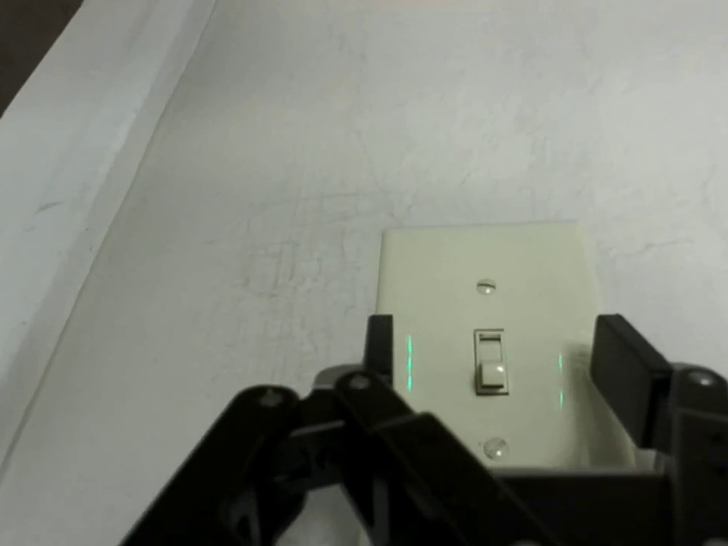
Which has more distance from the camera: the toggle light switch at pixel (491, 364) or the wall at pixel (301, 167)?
I think the wall.

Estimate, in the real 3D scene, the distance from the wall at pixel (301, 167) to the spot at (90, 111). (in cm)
It comes to 11.7cm.

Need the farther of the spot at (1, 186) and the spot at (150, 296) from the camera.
The more distant is the spot at (1, 186).

